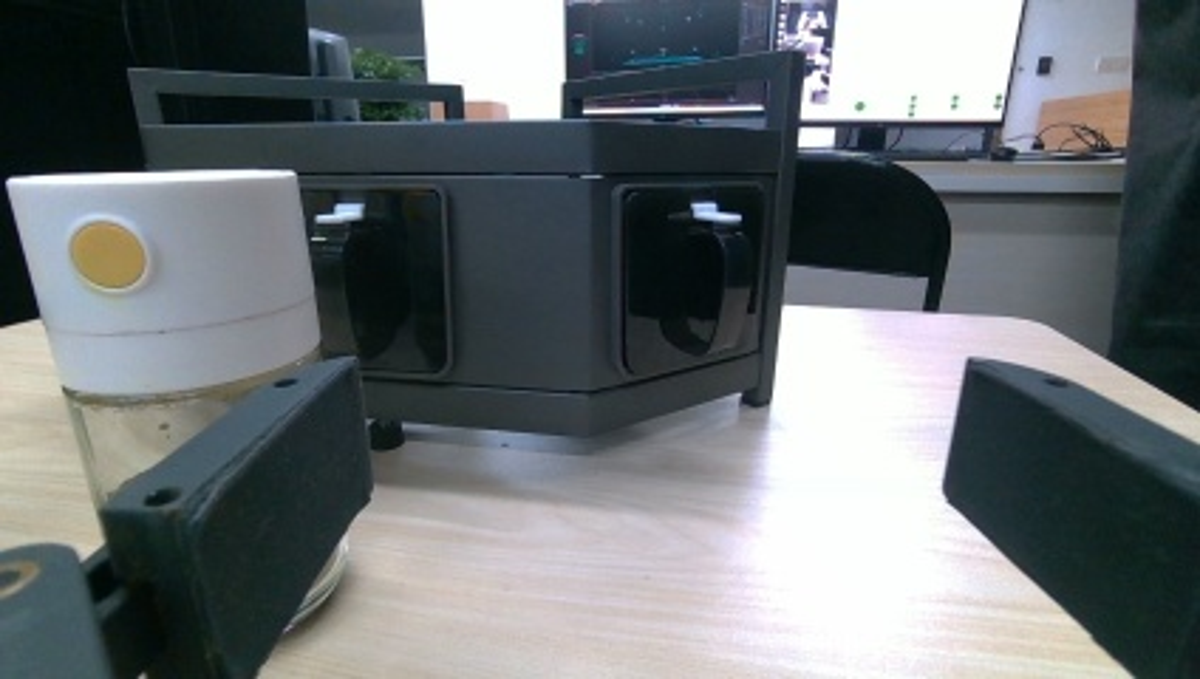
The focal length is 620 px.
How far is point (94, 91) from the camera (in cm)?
133.4
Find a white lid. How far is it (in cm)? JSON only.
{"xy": [165, 250], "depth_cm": 12.4}
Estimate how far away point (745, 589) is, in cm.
18.1
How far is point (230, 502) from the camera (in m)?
0.06
